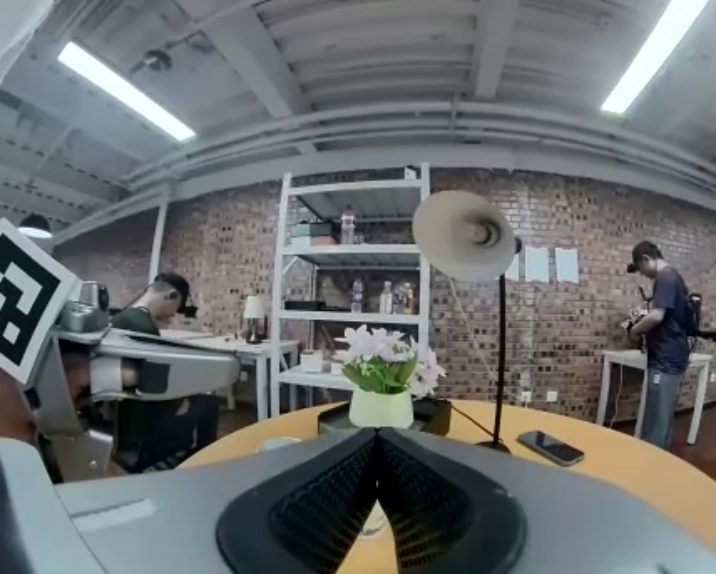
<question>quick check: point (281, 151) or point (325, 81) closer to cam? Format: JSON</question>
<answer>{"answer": "point (325, 81)"}</answer>
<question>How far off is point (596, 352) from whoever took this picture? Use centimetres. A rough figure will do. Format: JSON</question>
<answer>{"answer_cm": 153}</answer>
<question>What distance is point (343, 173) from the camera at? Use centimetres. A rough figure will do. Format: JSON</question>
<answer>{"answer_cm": 230}</answer>
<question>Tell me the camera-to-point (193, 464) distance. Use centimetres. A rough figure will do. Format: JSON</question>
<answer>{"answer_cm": 36}</answer>
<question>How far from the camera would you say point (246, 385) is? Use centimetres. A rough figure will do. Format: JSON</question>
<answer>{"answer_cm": 227}</answer>
